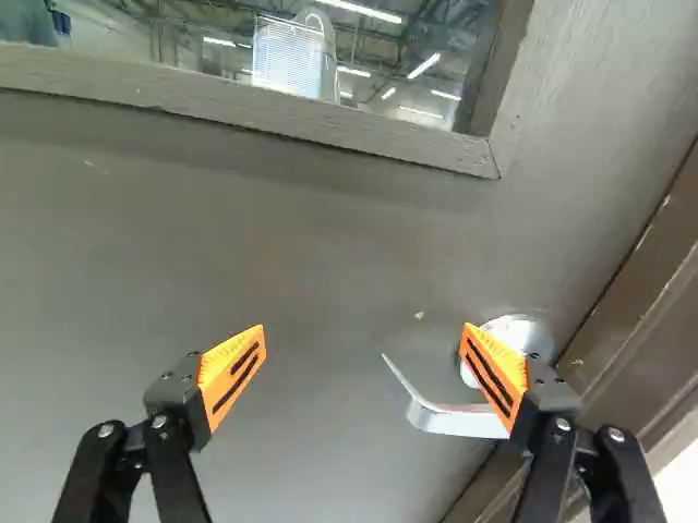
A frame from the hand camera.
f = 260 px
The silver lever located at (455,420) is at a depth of 18.6 cm.
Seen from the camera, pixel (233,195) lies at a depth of 17.7 cm.
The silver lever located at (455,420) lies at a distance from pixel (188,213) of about 23.8 cm.
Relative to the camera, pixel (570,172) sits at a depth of 18.9 cm.
